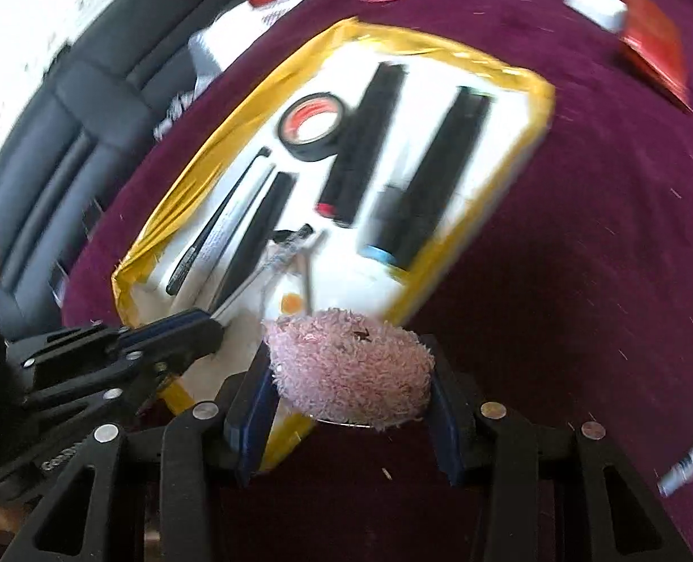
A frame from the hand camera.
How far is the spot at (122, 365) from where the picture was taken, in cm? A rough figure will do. 12 cm
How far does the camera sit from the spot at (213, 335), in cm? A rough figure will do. 18 cm
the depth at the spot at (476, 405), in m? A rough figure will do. 0.08 m
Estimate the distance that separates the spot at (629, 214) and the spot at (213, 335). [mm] 262 mm
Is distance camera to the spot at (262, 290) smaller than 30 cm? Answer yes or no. yes
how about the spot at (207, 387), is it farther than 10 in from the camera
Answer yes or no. no
